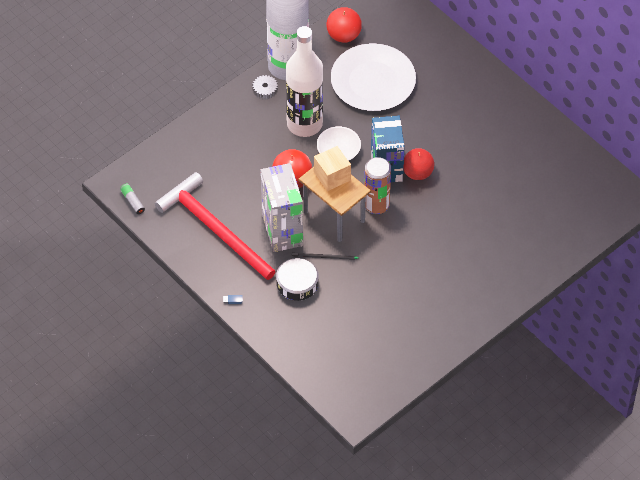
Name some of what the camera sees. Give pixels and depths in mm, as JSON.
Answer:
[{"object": "bowl", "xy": [340, 140], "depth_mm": 5119}, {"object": "plate", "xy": [373, 77], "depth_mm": 5214}]

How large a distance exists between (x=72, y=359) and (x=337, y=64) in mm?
1109

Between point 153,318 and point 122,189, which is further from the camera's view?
point 153,318

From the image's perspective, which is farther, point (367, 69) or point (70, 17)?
point (70, 17)

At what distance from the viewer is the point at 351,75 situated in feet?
17.115

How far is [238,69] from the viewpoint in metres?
6.343

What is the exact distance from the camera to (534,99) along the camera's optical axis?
5.187 meters

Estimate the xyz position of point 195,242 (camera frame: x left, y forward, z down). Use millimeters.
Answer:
(254, 4979, 5)

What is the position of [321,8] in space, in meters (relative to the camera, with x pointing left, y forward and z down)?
(-0.004, 6.459, -0.612)

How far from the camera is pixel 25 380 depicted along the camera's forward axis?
5814 mm

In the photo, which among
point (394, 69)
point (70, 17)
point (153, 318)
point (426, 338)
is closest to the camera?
point (426, 338)

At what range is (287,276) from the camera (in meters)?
4.891

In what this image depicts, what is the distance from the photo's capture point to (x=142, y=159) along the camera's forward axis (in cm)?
509.6

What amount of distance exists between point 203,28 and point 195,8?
72 millimetres

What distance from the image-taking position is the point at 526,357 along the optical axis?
19.206ft

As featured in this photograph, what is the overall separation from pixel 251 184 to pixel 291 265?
0.795 feet

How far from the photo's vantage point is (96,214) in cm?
608.5

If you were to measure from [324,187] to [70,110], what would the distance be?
4.966 feet
